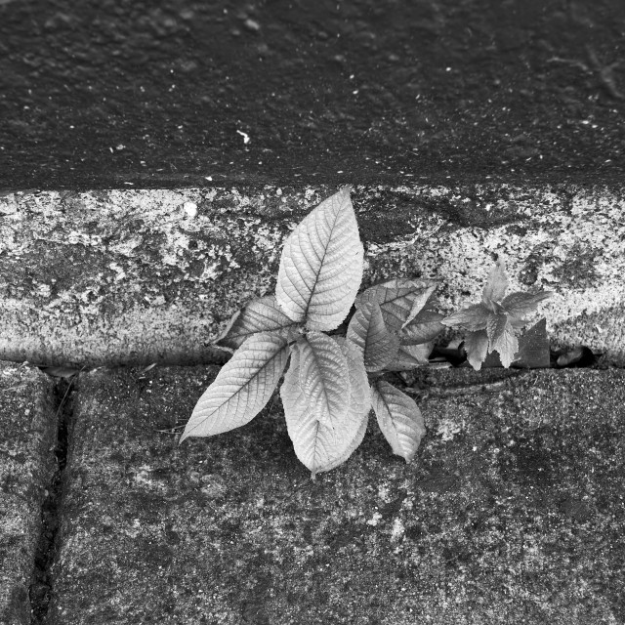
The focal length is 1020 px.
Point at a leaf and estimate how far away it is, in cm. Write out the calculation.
Position in the image: (321, 266)
Edges: (308, 328), (341, 189)
Size in the image = sqrt((341 - 308)^2 + (328 - 189)^2) = 143 px
Physical size ≈ 7.2 cm
Distance from the camera = focal length * physical size / size in the image = 1020 * 7.2 / 143 = 51.4 cm
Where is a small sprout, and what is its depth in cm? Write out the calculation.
Position in the image: (495, 319)
Edges: (469, 362), (518, 291)
Size in the image = sqrt((518 - 469)^2 + (362 - 291)^2) = 86 px
Physical size ≈ 4.6 cm
Distance from the camera = focal length * physical size / size in the image = 1020 * 4.6 / 86 = 54.6 cm
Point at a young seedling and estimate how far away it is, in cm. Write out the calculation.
Position in the image: (322, 355)
Edges: (295, 451), (348, 187)
Size in the image = sqrt((348 - 295)^2 + (451 - 187)^2) = 269 px
Physical size ≈ 14.1 cm
Distance from the camera = focal length * physical size / size in the image = 1020 * 14.1 / 269 = 53.5 cm
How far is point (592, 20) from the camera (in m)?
0.46
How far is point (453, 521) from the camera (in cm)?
56.5
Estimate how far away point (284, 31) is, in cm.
46.0
